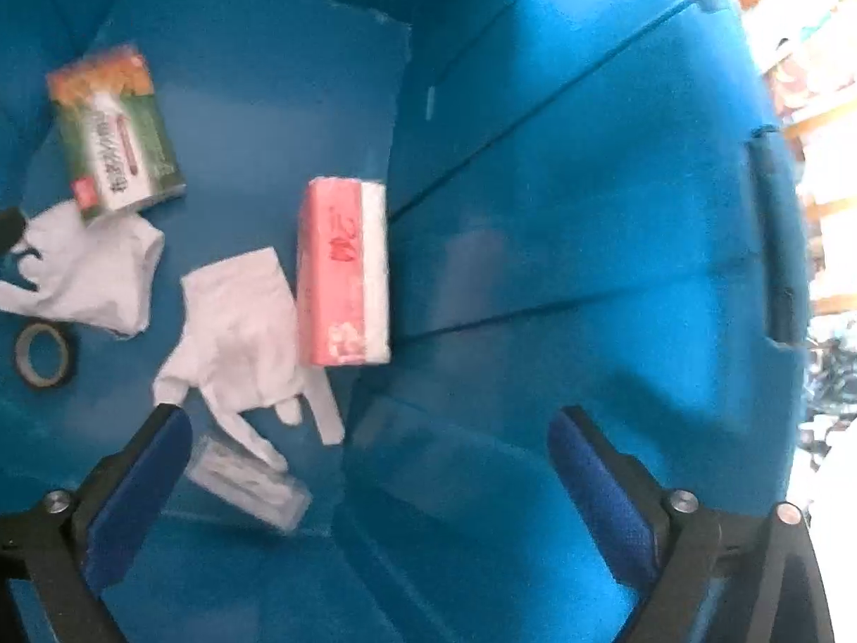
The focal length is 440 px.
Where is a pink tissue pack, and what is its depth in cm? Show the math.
Position in the image: (346, 272)
Edge pixels: (340, 178), (344, 366)
Size in pixels = sqrt((344 - 340)**2 + (366 - 178)**2) = 188 px
Real size ~ 11.5 cm
Depth = focal length * real size / size in pixels = 440 * 11.5 / 188 = 26.9 cm
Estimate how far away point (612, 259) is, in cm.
13.9
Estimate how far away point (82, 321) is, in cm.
27.0
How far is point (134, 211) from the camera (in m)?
0.288
